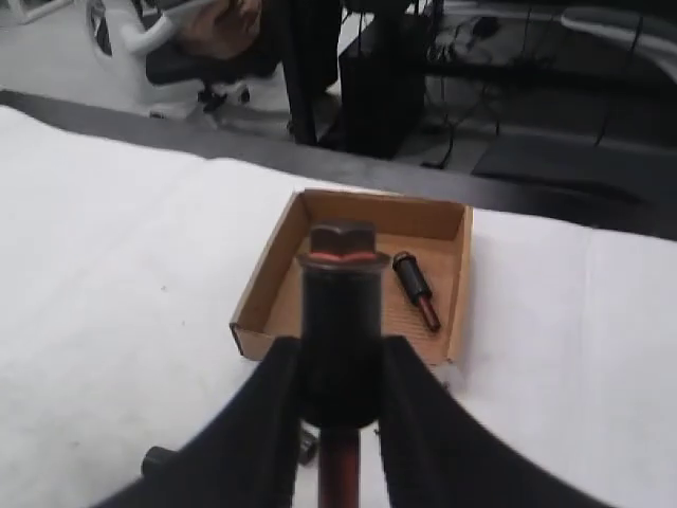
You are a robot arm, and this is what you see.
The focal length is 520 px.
Operator: Find the distance between the sleeve @ x=341, y=307 and the camera. Give it in m.
Robot: 0.108 meters
Operator: Find the distance between the point at x=596, y=368 and the camera. Give it in m.
Robot: 0.362 meters
Operator: Find the distance between the box @ x=273, y=302 and the camera. Give it in m.
Robot: 0.405 meters
Operator: Find the distance between the point at x=306, y=460 and the camera. Give it in m.
Robot: 0.324 meters
Operator: Find the distance between the point at x=560, y=379 and the camera. Give it in m.
Robot: 0.358 meters
Operator: Find the distance between the point at x=415, y=22 and the camera. Give it in m.
Robot: 1.657 meters
